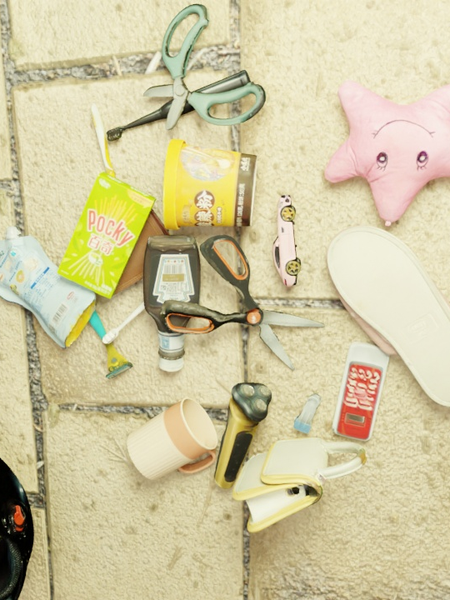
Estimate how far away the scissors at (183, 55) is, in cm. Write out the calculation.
Edge pixels: (172, 19), (245, 121)
Real span across the line of sight ≈ 16.4 cm
Apparent span = √((245 - 172)² + (121 - 19)²) = 125 px
Focal length ≈ 760 px
Depth = focal length · real span / apparent span = 760 · 16.4 / 125 = 99.7 cm
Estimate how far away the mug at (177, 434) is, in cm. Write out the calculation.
Edge pixels: (135, 468), (211, 420)
Real span across the line of sight ≈ 13.1 cm
Apparent span = √((211 - 135)² + (468 - 420)²) = 90 px
Depth = focal length · real span / apparent span = 760 · 13.1 / 90 = 110.6 cm
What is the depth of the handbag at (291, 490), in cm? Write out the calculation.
Edge pixels: (236, 500), (351, 442)
Real span across the line of sight ≈ 17.1 cm
Apparent span = √((351 - 236)² + (500 - 442)²) = 129 px
Depth = focal length · real span / apparent span = 760 · 17.1 / 129 = 100.7 cm
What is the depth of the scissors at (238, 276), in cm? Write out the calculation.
Edge pixels: (202, 243), (320, 327)
Real span across the line of sight ≈ 19.7 cm
Apparent span = √((320 - 202)² + (327 - 243)²) = 145 px
Depth = focal length · real span / apparent span = 760 · 19.7 / 145 = 103.3 cm
